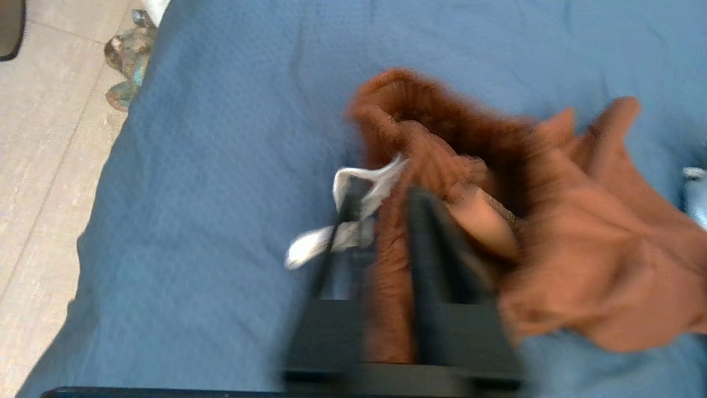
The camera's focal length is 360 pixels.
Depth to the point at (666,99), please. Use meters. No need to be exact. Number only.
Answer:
0.48
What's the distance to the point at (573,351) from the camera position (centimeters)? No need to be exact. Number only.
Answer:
33
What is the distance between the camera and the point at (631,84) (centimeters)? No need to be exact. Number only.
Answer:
46
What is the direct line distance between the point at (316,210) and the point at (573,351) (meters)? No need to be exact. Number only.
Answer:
0.27
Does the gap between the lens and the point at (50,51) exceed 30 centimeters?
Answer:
Yes
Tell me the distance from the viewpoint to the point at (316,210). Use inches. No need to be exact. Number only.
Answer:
12
